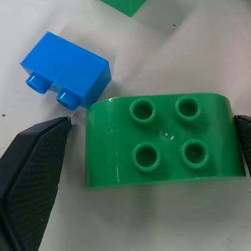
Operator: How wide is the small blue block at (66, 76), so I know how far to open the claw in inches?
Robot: 0.9 inches.
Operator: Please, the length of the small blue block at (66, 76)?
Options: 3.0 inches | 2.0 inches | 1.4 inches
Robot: 1.4 inches
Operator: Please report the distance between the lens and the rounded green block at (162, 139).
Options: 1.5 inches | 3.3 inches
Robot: 3.3 inches
